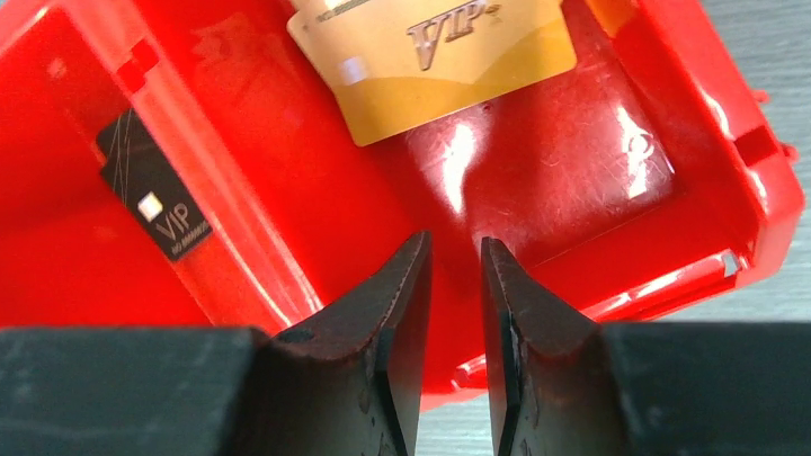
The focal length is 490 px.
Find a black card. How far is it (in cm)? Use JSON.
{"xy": [137, 172], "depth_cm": 20.6}
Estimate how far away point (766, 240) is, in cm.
11.9
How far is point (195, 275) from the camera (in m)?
0.225
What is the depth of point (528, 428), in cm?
6.1
